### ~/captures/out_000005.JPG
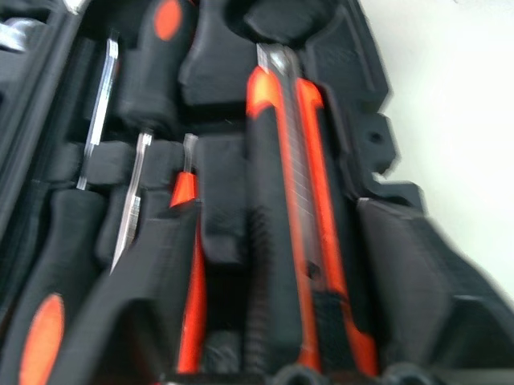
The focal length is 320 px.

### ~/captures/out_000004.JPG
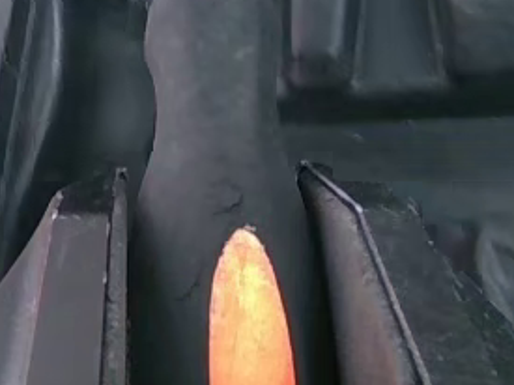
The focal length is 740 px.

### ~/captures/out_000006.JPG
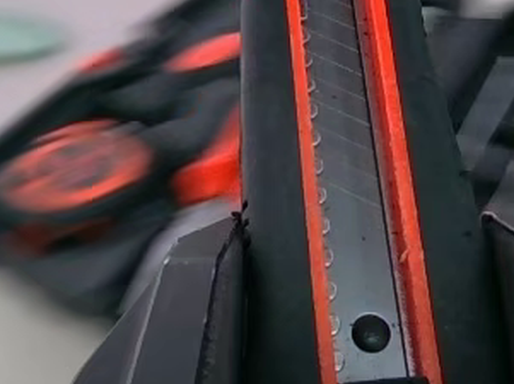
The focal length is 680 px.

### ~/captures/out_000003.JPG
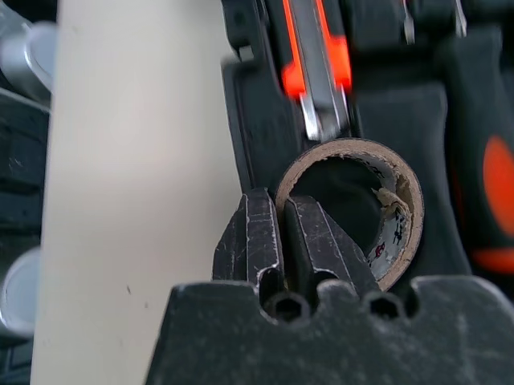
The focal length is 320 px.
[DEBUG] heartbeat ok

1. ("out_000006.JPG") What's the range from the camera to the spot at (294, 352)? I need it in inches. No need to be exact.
3 inches
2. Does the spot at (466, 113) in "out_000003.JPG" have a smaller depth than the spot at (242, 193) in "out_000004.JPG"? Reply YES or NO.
NO
